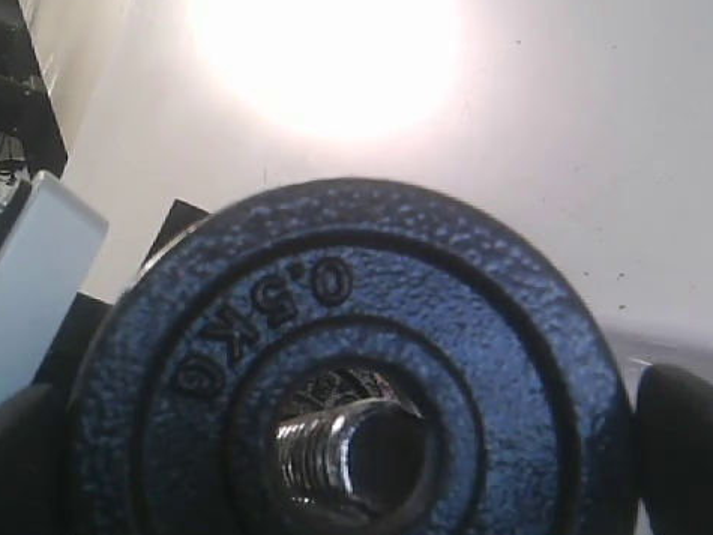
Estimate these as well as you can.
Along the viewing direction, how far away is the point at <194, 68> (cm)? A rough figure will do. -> The depth is 65 cm.
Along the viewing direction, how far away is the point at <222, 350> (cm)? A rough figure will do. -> The depth is 10 cm.
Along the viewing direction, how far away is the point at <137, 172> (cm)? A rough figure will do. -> The depth is 70 cm.
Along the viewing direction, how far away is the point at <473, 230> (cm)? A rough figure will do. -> The depth is 10 cm.
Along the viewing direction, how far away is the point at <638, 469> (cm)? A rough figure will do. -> The depth is 11 cm.
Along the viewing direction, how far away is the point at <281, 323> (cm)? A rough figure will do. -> The depth is 10 cm.
